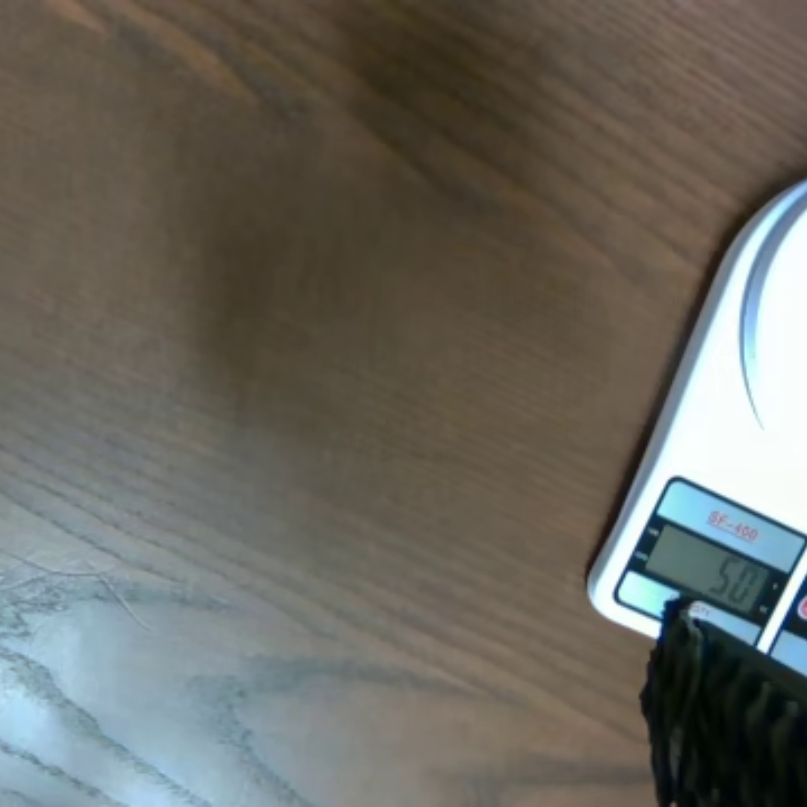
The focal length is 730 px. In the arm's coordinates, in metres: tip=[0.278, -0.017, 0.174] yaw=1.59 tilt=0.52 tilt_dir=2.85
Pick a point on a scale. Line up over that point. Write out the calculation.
Scale: pixel (794, 523)
Spot straight below the gripper: (232, 513)
Error right in the picture ≈ 0.220 m
Error up in the picture ≈ -0.004 m
Picture right, in the arm's axes = (cos(yaw), sin(yaw)) = (cos(1.59), sin(1.59)) = (-0.019, 1.000)
Picture up, in the arm's axes = (-sin(yaw), cos(yaw)) = (-1.000, -0.019)
Move = error right * picture right + error up * picture up = 0.220 * (-0.019, 1.000) + (-0.004) * (-1.000, -0.019) = (0.000, 0.220) m
New position = tip + move = (0.278, -0.017) + (0.000, 0.220) = (0.278, 0.203) m
Length of the move = sqrt(0.000^2 + 0.220^2) = 0.220 m
Already lined up (within 0.02 m)? 0.220 >= 0.02, so no
